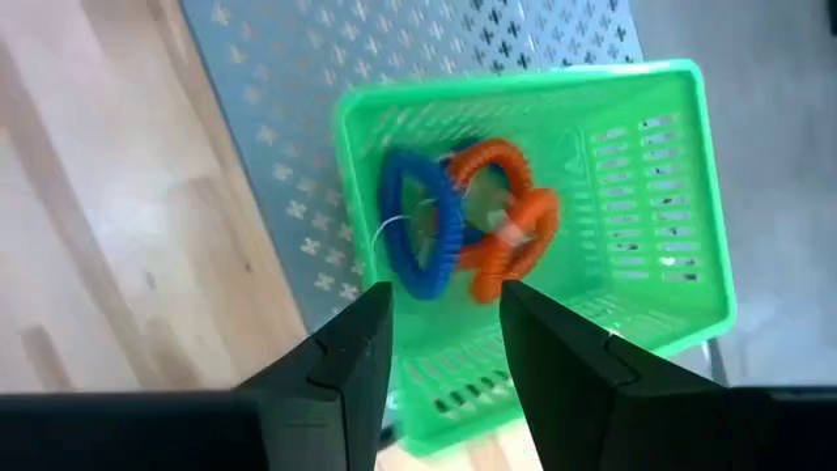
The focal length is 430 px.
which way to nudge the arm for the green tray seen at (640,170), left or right right
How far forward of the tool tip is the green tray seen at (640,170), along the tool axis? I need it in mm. 128
